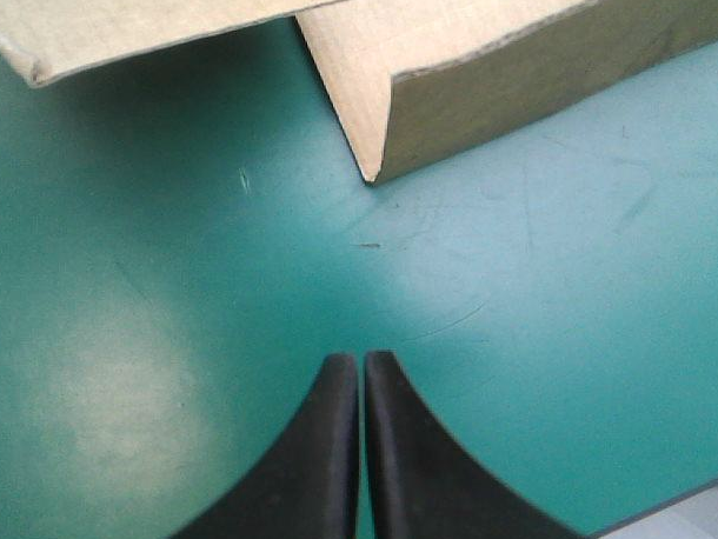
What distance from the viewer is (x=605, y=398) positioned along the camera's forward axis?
0.213 metres

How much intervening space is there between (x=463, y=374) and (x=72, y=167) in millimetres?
156

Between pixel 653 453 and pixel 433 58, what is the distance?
0.161 m

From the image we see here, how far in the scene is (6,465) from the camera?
0.204 m

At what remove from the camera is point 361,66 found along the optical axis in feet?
0.662

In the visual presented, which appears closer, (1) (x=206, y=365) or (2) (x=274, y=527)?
(2) (x=274, y=527)

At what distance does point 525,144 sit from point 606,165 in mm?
30

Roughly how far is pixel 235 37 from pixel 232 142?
0.122 feet

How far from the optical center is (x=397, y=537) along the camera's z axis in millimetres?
63

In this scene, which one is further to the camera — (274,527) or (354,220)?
(354,220)

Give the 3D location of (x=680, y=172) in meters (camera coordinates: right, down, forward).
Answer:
(0.116, -0.035, 0.211)

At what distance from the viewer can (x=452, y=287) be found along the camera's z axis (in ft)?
0.692

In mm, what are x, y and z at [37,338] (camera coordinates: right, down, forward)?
(-111, 24, 203)

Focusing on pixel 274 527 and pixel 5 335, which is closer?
pixel 274 527

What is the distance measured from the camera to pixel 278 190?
0.206 m

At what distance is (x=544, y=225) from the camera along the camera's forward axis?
8.30 inches

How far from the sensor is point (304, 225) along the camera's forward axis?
207mm

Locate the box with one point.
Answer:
(137, 25)
